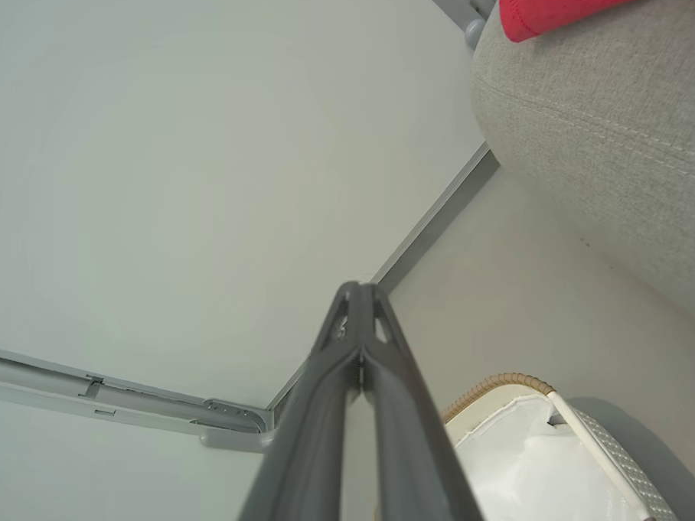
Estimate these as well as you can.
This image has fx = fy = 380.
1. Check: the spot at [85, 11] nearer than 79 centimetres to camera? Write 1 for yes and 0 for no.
1
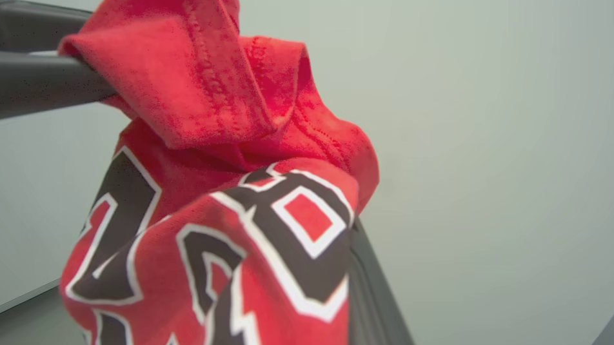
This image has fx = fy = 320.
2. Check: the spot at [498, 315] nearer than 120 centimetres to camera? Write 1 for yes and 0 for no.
1
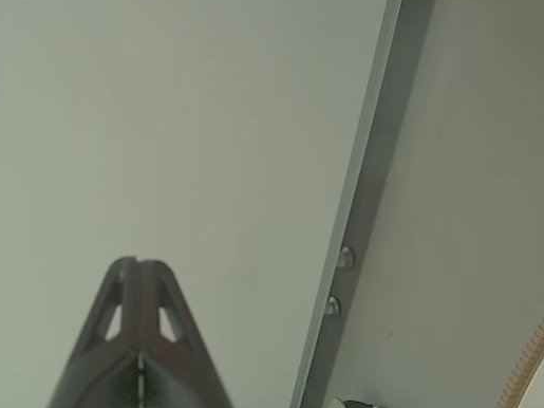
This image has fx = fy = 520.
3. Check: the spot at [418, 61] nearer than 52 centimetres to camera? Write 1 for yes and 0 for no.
0
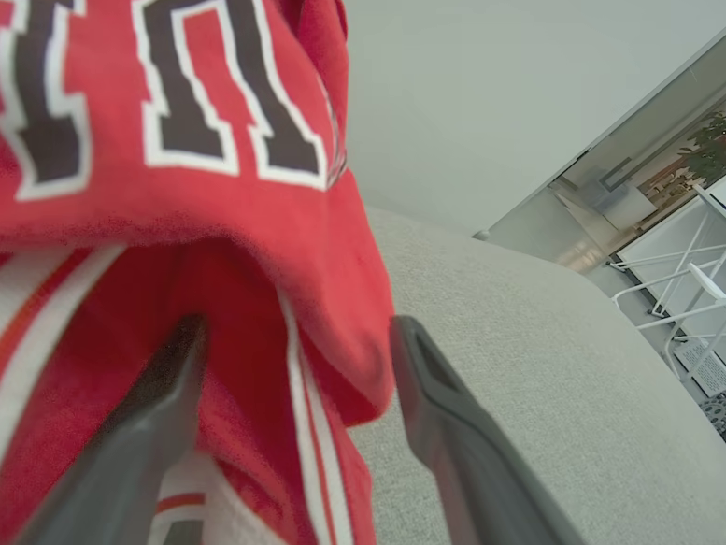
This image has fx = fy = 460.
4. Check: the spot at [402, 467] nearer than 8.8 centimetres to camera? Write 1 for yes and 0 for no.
0
